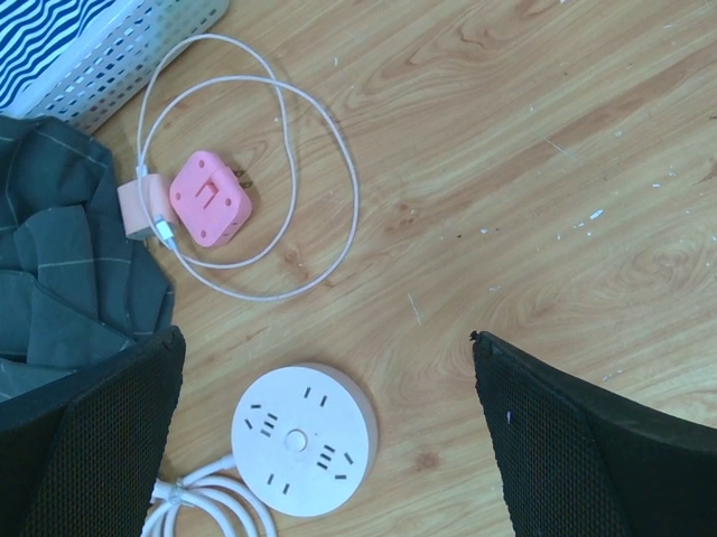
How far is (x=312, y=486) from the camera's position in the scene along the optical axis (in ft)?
1.05

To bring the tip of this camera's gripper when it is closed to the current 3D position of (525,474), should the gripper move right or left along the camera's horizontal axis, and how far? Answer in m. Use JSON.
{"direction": "right", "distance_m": 0.047}

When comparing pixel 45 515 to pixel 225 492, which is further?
pixel 225 492

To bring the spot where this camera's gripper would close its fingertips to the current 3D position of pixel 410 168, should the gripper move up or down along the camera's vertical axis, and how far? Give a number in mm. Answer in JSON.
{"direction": "up", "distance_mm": 93}

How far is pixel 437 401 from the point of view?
33.4 cm

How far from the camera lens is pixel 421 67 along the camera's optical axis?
0.36m

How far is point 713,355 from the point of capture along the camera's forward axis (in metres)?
0.30

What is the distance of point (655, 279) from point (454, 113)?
170 millimetres

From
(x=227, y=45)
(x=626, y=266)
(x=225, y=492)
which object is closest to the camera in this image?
(x=626, y=266)

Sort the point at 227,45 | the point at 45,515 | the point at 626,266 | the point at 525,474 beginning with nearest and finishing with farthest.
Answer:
the point at 45,515, the point at 525,474, the point at 626,266, the point at 227,45

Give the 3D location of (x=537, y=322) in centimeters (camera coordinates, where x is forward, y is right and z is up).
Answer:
(32.4, 11.6, -3.6)

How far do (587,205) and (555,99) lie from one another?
76mm

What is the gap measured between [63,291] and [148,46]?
7.73 inches

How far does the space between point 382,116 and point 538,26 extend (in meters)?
0.12

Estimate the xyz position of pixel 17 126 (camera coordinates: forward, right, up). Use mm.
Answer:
(322, -239, 99)

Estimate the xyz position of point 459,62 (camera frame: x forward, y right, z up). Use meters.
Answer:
(0.353, 0.072, 0.149)

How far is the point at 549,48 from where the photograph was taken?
338mm

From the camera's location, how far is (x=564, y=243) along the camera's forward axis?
0.32 metres

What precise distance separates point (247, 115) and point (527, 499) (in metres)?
0.36

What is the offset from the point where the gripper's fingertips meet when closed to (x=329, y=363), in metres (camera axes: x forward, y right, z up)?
(0.206, -0.012, -0.050)

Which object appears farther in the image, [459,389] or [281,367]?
[281,367]

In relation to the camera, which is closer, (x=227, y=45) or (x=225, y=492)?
(x=225, y=492)

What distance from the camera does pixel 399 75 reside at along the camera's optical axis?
36.3cm

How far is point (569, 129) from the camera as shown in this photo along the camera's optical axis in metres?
0.33

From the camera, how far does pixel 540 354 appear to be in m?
0.32

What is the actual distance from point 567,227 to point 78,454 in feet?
1.02

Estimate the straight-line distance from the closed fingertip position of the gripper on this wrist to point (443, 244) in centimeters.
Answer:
21.0
